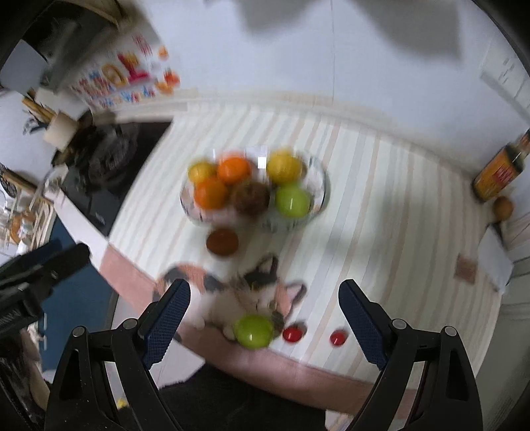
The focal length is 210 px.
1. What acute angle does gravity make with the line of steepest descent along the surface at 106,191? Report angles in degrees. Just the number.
87
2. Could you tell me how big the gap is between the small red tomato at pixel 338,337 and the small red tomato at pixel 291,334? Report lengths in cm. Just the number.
4.4
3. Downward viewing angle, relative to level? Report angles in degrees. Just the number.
67
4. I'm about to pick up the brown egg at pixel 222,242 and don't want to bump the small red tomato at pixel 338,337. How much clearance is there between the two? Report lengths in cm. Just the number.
20.2
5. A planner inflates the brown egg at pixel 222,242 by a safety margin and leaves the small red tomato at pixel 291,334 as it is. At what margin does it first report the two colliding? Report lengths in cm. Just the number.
14.4
